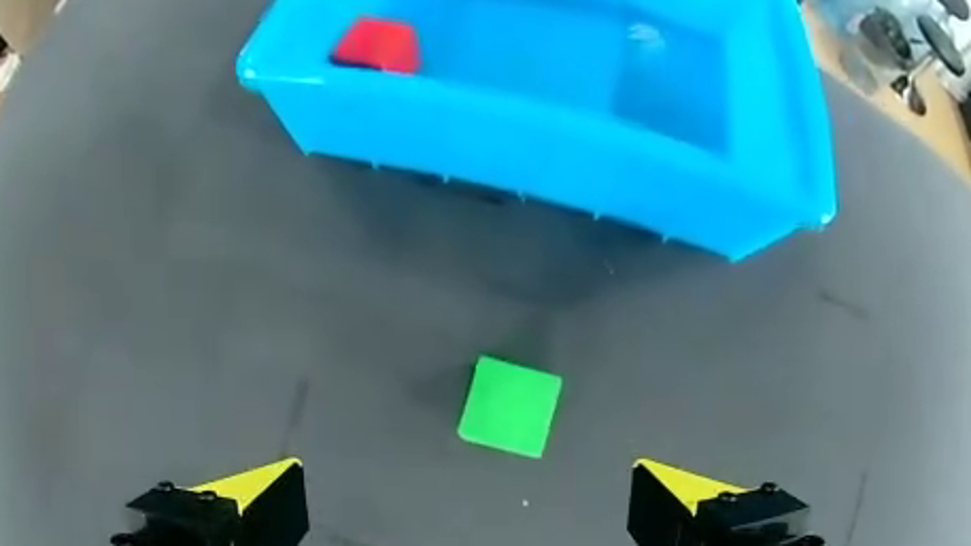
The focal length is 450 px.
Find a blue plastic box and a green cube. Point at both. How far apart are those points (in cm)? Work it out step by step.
Blue plastic box: pixel (619, 71), depth: about 20.9 cm
Green cube: pixel (510, 402), depth: about 15.3 cm
Gap in the image plane: about 17.2 cm
Depth gap = 20.9 - 15.3 = 5.6 cm
Distance = sqrt(gap in the image plane^2 + depth gap^2) = sqrt(17.2^2 + 5.6^2) = 18.1 cm
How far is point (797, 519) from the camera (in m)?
0.063
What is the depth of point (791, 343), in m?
0.187
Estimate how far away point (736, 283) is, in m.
0.192
